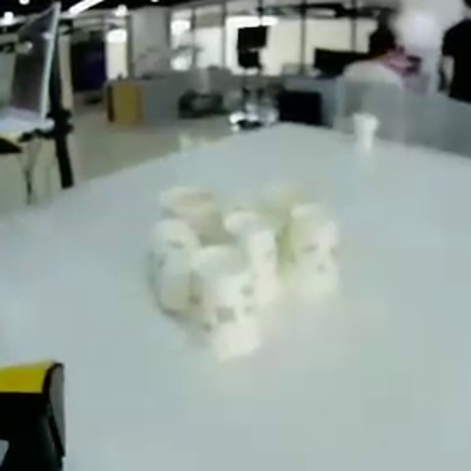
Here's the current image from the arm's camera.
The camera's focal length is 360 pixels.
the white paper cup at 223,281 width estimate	5 centimeters
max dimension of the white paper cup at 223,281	10 centimeters
